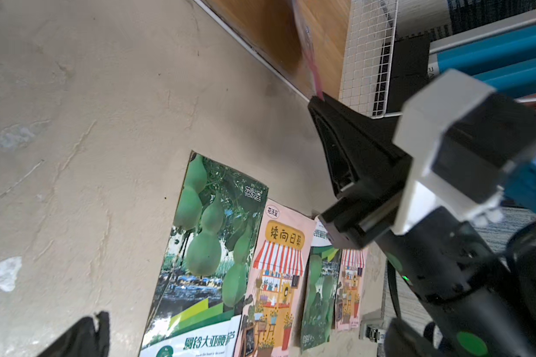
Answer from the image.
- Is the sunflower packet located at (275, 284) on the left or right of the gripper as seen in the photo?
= right
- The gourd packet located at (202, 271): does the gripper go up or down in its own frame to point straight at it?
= down
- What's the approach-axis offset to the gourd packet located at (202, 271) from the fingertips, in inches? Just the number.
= 5.2
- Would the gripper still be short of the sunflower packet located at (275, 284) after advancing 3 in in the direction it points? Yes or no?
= yes
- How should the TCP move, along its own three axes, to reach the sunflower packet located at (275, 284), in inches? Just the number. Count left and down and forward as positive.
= -1.5, 7.3, 7.4
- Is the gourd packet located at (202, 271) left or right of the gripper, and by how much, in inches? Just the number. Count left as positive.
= 1.5
